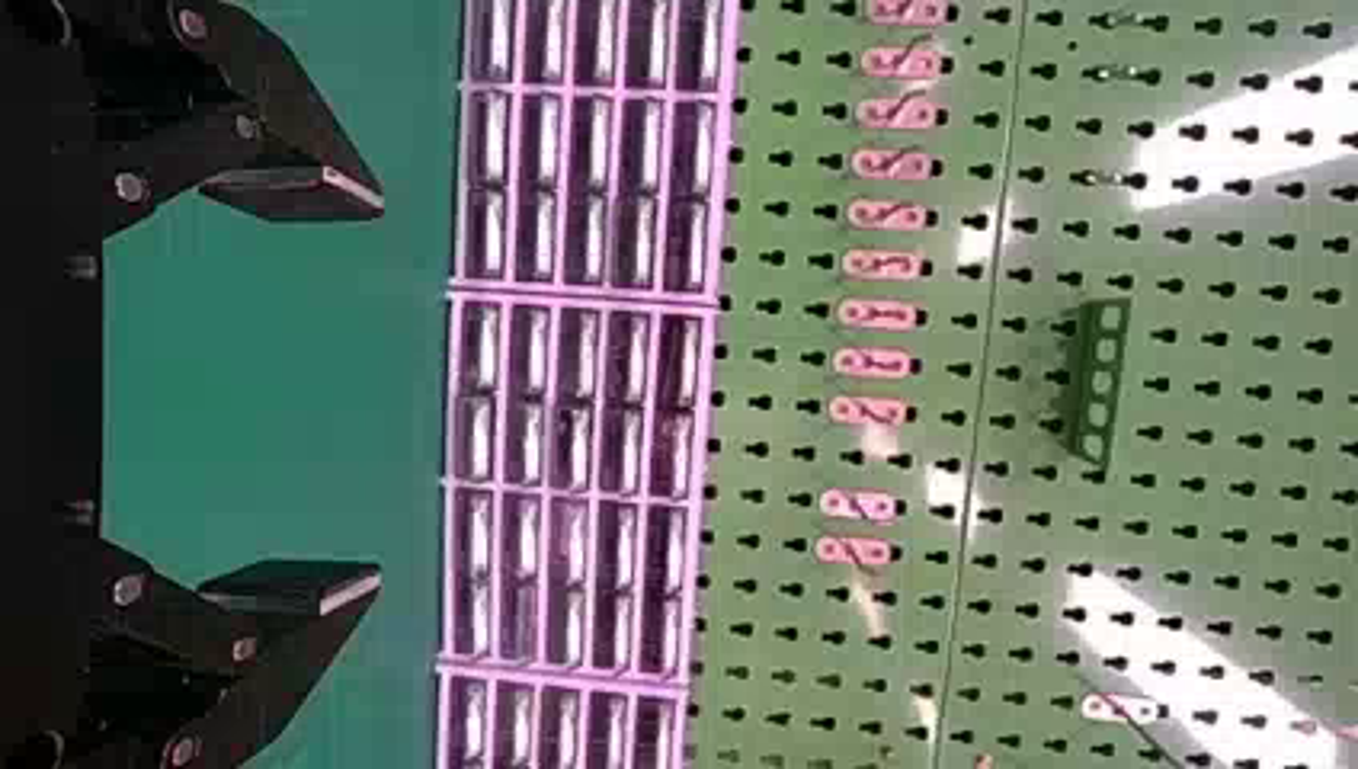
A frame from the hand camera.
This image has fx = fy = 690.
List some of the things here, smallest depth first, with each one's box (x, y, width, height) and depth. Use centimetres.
pink storage rack: [439, 0, 301, 769]; 55.3 cm
pink plastic hook: [862, 48, 80, 32]; 68.0 cm
pink plastic hook: [855, 93, 87, 38]; 68.2 cm
pink plastic hook: [852, 147, 83, 36]; 68.9 cm
pink plastic hook: [849, 199, 80, 32]; 69.4 cm
pink plastic hook: [842, 250, 84, 32]; 70.1 cm
pink plastic hook: [836, 298, 83, 32]; 70.6 cm
green pegboard: [692, 0, 666, 769]; 70.7 cm
pink plastic hook: [833, 346, 80, 32]; 70.9 cm
pink plastic hook: [830, 397, 80, 29]; 71.5 cm
pink plastic hook: [820, 487, 77, 38]; 72.1 cm
pink plastic hook: [817, 538, 73, 29]; 72.7 cm

